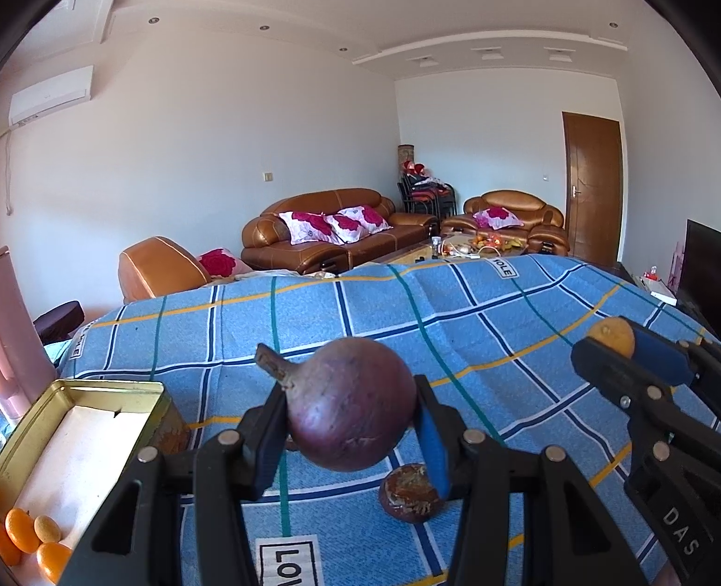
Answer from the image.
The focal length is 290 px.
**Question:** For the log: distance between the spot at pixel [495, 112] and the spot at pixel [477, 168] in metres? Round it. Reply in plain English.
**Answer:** The actual distance between the spot at pixel [495, 112] and the spot at pixel [477, 168] is close to 0.9 m.

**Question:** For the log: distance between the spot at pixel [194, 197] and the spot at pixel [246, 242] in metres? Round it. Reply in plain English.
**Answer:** The actual distance between the spot at pixel [194, 197] and the spot at pixel [246, 242] is close to 0.7 m.

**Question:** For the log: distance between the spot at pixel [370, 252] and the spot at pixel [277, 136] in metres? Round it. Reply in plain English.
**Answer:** The actual distance between the spot at pixel [370, 252] and the spot at pixel [277, 136] is close to 1.6 m.

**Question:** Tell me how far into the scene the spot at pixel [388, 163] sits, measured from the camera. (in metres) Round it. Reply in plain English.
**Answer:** Along the camera's viewing axis, the spot at pixel [388, 163] is 4.0 m out.

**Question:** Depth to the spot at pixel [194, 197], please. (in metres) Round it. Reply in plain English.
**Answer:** The z-distance from the camera to the spot at pixel [194, 197] is 2.1 m.

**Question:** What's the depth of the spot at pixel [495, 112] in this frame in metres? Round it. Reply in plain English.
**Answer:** The spot at pixel [495, 112] sits 3.1 m from the camera.

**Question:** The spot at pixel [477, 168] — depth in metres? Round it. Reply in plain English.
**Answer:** Seen from the camera, the spot at pixel [477, 168] lies at a depth of 3.6 m.

